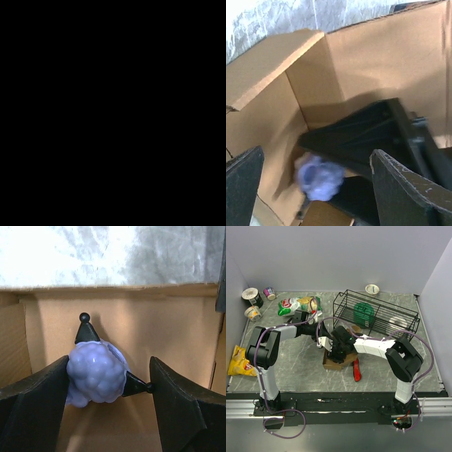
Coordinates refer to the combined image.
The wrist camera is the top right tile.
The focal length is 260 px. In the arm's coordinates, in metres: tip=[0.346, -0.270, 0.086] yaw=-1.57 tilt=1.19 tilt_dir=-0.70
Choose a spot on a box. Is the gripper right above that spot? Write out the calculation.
Box: pixel (380, 62)
Going straight down, the gripper lands at: (232, 141)
Error right in the picture ≈ 0.074 m
Error up in the picture ≈ 0.061 m
Picture right, in the arm's axes = (cos(yaw), sin(yaw)) = (cos(-1.57), sin(-1.57)) = (0.001, -1.000)
Picture up, in the arm's axes = (-sin(yaw), cos(yaw)) = (1.000, 0.001)
Move = error right × picture right + error up × picture up = 0.074 × (0.001, -1.000) + 0.061 × (1.000, 0.001) = (0.061, -0.074) m
New position = tip + move = (0.346, -0.270) + (0.061, -0.074) = (0.407, -0.344) m
Distance to move = √(0.061² + (-0.074)²) = 0.096 m
Lined up (within 0.02 m)? 0.096 ≥ 0.02, so no
